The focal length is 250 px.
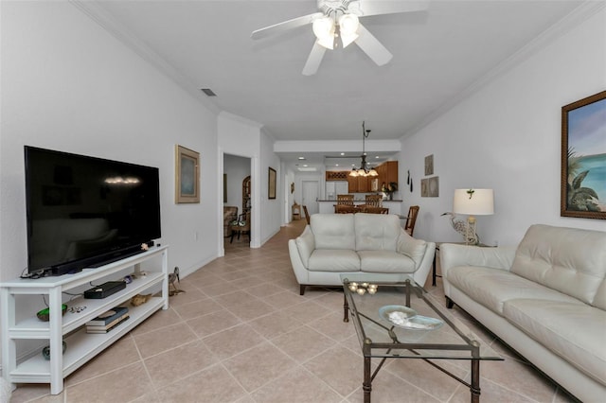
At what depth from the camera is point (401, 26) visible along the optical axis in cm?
219

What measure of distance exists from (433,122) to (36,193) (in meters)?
5.41

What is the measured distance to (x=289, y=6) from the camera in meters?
1.95

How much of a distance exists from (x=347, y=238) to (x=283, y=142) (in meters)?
4.18

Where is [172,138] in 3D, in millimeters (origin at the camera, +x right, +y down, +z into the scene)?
(-1683, -814, 3236)

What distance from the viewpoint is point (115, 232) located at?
201 cm

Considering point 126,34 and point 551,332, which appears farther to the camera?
point 126,34

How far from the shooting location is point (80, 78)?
201 centimetres

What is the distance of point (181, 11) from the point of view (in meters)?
2.05

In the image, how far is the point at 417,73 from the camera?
3037 millimetres

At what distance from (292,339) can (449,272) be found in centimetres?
160

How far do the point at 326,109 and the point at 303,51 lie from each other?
70.9 inches

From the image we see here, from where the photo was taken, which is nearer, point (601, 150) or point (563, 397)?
point (563, 397)

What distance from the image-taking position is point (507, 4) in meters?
1.95

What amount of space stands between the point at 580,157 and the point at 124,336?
3980mm

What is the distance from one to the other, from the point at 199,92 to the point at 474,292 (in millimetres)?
4017

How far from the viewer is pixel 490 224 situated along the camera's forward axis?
3117mm

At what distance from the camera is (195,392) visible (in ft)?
4.76

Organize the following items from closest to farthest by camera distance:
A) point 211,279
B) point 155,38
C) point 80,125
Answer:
point 80,125 < point 155,38 < point 211,279

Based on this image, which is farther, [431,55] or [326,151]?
[326,151]

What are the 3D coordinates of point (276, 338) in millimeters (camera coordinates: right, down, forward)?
(-209, 1096, 2006)

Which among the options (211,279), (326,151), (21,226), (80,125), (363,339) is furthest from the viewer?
(326,151)

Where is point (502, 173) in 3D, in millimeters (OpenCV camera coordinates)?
(2327, -326, 2924)
